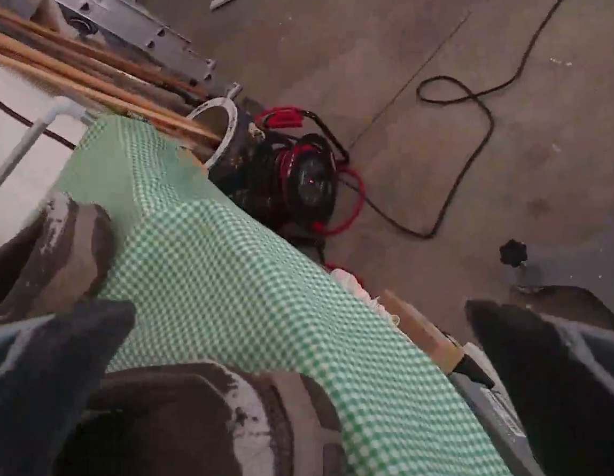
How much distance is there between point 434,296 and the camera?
53.36 inches

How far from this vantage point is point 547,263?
113.3cm

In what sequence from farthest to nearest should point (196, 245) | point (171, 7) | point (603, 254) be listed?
point (171, 7) → point (603, 254) → point (196, 245)

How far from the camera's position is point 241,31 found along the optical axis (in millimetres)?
2652

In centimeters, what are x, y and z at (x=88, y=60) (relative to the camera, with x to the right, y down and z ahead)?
(-80.2, -63.9, 179.5)

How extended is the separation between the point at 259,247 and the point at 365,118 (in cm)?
151.4

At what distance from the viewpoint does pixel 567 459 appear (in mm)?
85

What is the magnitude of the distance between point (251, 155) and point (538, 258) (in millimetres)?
891

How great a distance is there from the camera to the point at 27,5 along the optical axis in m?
2.124

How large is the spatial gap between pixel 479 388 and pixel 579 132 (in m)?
0.824

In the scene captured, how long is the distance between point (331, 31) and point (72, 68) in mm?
1080

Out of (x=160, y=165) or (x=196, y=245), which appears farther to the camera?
(x=160, y=165)

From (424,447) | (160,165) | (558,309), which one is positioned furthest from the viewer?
(558,309)

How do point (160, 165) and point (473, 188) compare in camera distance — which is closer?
point (160, 165)

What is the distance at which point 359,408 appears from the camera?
0.847ft

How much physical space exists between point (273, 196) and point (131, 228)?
3.718 feet

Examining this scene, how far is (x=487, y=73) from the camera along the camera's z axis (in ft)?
5.022

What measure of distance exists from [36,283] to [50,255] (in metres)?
0.024

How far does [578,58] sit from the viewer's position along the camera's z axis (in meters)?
1.349

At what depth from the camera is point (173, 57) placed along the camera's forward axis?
7.093 feet

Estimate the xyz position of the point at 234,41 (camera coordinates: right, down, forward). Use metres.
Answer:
(-0.383, -1.030, 2.644)

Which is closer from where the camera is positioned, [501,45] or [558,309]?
[558,309]

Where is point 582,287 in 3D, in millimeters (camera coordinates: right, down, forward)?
(571, 110, 1062)
